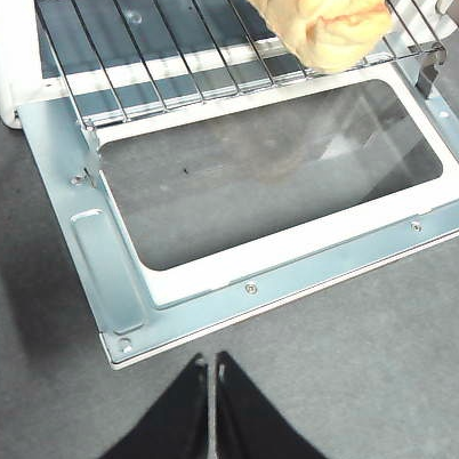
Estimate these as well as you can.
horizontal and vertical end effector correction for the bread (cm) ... 6.5 right and 8.7 up
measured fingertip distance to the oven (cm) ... 24.0
